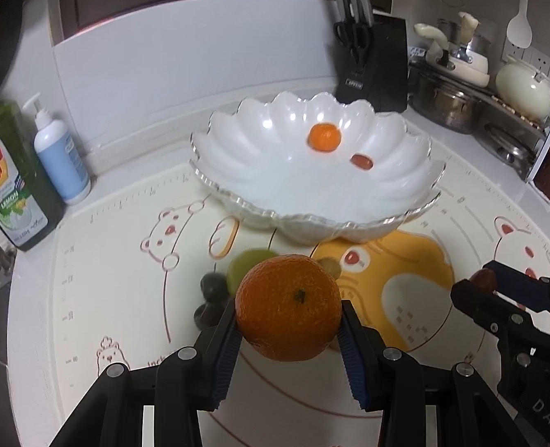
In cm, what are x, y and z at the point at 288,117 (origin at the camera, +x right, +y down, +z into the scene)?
(1.8, -16.2, 36.0)

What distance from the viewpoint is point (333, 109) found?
0.358m

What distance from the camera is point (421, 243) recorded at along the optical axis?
243 millimetres

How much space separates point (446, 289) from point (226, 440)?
23.7 centimetres

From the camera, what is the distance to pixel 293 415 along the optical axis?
0.141 m

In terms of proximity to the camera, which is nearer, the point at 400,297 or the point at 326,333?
the point at 326,333

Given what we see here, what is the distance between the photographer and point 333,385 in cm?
15.5

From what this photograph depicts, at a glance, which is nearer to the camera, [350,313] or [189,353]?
[189,353]

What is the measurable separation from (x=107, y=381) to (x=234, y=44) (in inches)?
18.41

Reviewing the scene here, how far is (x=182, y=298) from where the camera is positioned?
20.8 cm

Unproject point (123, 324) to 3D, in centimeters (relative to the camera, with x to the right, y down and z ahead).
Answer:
(-14.1, 8.8, 18.8)

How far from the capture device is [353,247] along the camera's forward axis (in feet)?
0.796

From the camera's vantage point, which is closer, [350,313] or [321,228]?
[350,313]

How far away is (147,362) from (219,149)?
0.249 metres

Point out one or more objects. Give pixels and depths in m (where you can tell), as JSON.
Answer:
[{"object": "knife block", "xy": [370, 61], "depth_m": 0.379}, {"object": "pump bottle", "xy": [60, 156]}, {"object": "white scalloped bowl", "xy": [251, 168], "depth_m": 0.320}]

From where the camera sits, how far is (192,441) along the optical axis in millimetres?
41

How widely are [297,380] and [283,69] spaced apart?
49.9cm

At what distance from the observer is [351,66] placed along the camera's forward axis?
422 mm
